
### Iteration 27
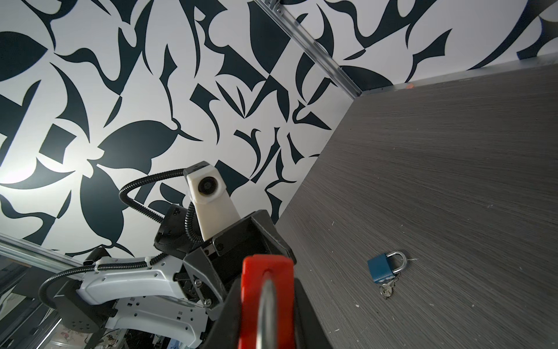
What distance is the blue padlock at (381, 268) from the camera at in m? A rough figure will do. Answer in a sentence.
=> I'd say 0.33 m.
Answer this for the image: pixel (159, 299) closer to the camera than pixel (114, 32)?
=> Yes.

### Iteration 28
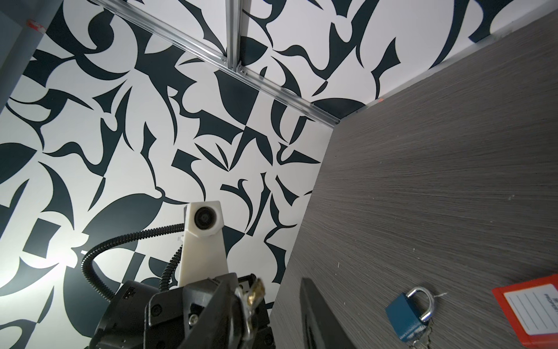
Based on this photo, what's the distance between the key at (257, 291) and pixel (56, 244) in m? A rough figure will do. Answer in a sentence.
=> My estimate is 0.79 m.
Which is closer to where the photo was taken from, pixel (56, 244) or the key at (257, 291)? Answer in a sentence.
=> The key at (257, 291) is closest.
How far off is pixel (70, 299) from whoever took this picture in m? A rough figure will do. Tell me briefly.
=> Looks like 0.58 m.
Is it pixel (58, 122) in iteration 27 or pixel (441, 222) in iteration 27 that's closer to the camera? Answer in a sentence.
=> Pixel (441, 222) in iteration 27 is the nearer one.
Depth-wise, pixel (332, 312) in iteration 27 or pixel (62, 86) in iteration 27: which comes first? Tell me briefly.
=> Pixel (332, 312) in iteration 27, by the look of it.
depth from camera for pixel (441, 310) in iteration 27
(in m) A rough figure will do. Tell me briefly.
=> About 0.25 m.
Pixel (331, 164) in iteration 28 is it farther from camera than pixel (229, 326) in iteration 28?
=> Yes.
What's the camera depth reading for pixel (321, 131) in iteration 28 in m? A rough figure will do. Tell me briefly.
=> Estimated at 0.74 m.
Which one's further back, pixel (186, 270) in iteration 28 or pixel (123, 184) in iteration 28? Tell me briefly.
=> pixel (123, 184) in iteration 28
